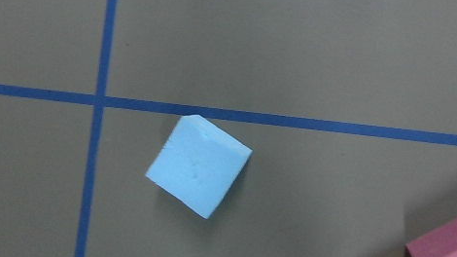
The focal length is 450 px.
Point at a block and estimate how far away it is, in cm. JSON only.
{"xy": [200, 161], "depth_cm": 36.8}
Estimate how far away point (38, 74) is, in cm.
43.9
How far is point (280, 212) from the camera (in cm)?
42.0
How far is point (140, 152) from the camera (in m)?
0.429
